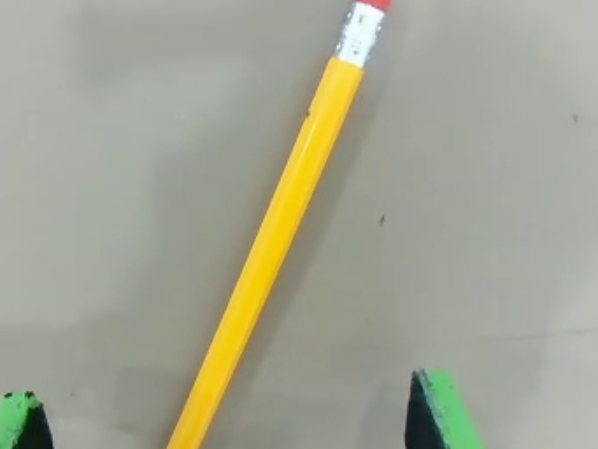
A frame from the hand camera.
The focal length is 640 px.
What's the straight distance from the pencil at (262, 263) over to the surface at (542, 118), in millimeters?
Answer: 74
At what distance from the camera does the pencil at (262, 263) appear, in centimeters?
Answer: 14.3
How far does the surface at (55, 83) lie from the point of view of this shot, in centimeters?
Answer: 12.8
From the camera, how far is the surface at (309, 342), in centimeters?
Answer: 15.6
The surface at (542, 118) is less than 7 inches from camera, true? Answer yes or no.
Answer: Yes
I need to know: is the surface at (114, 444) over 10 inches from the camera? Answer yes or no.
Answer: No
